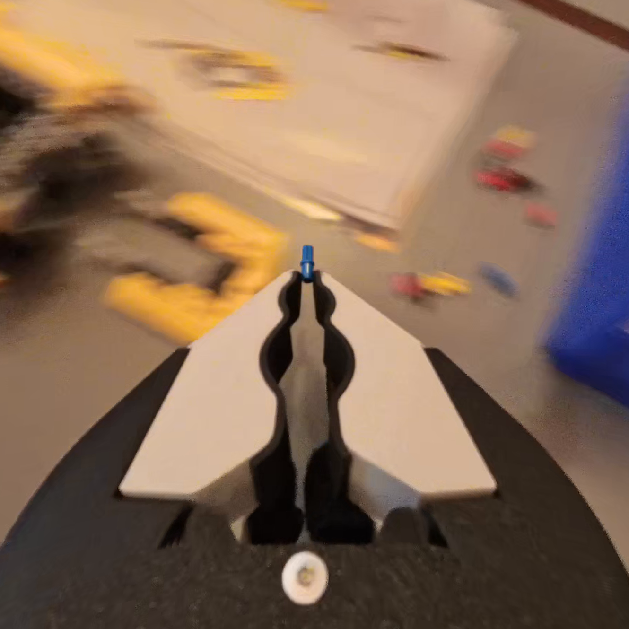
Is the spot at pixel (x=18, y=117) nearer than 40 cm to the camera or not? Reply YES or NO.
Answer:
YES
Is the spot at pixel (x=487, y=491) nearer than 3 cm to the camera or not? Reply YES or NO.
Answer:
NO
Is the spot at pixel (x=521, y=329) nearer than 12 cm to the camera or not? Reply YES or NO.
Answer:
NO
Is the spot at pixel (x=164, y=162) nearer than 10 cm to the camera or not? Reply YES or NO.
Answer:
NO
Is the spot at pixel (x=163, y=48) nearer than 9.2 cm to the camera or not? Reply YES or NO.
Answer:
NO
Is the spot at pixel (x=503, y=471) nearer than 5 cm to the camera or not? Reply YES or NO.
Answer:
NO
